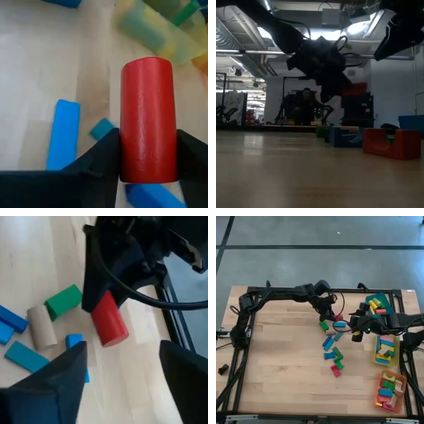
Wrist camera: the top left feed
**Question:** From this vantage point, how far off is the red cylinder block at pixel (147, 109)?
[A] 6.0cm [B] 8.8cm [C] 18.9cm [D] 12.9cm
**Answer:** [B]

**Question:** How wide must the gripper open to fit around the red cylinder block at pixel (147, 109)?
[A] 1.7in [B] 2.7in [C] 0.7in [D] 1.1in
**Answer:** [D]

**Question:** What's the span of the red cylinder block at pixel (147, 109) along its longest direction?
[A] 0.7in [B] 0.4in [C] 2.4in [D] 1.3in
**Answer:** [C]

